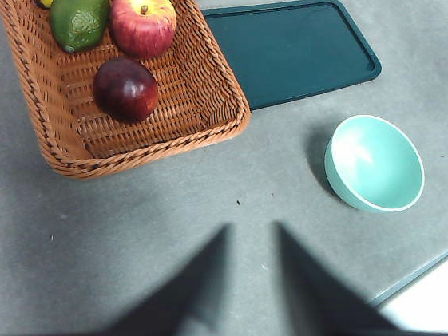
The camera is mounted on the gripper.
the bowl aperture needed	11.9 cm
the glossy dark maroon plum aperture needed	6.3 cm
distance from camera to the red-and-yellow streaked apple	37.6 cm
the tray z-depth	52.7 cm
the brown woven wicker basket depth estimate	40.2 cm
